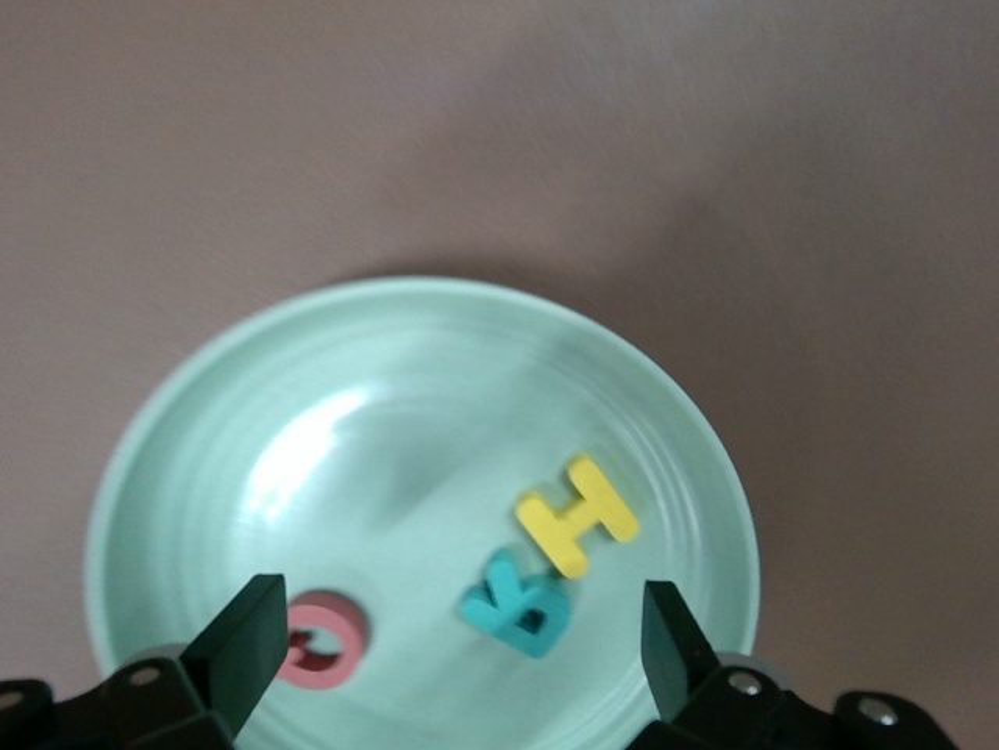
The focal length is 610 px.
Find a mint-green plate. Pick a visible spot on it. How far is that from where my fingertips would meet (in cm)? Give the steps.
Where the fingertips would meet: at (466, 610), depth ≈ 16.4 cm
Mint-green plate: at (348, 446), depth ≈ 19.5 cm
Forward = object depth - fingertip depth = 19.5 - 16.4 = 3.1 cm
Right of the fingertips ≈ -4.0 cm
Down from the fingertips ≈ -4.2 cm
Distance = √(forward² + right² + down²) = √(3.1² + (-4.0)² + (-4.2)²) = 6.6 cm
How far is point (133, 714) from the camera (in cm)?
9.6
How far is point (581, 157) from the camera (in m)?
0.182
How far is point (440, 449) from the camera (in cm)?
19.5
